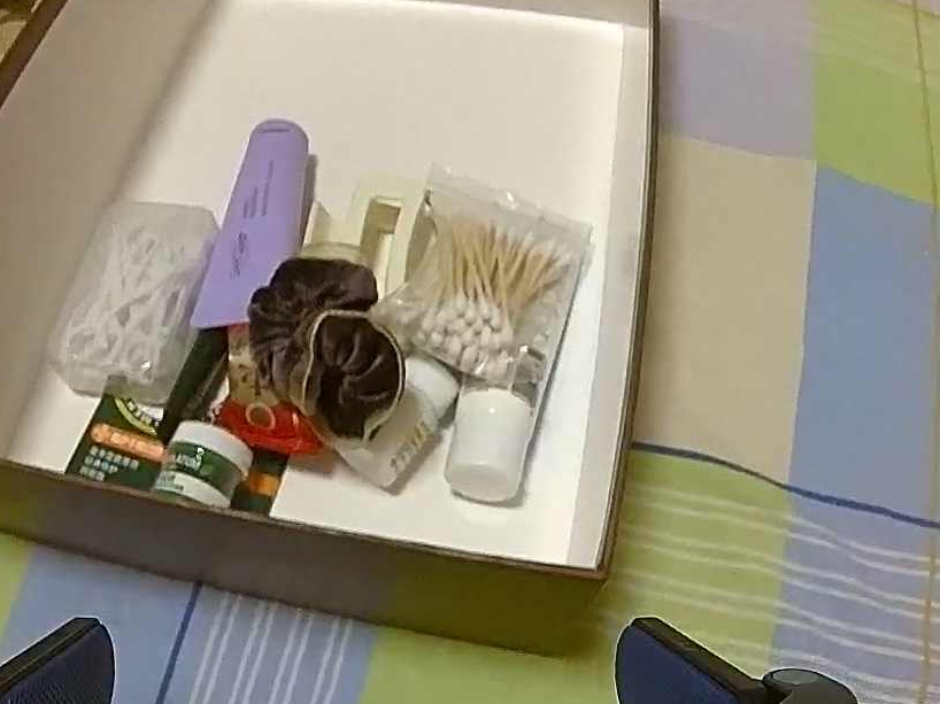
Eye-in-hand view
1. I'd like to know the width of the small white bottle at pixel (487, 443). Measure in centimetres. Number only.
2.9
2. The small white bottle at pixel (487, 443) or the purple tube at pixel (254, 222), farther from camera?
purple tube
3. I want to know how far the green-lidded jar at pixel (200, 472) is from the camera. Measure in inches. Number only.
12.3
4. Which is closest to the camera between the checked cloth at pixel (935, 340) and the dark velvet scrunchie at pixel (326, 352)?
dark velvet scrunchie
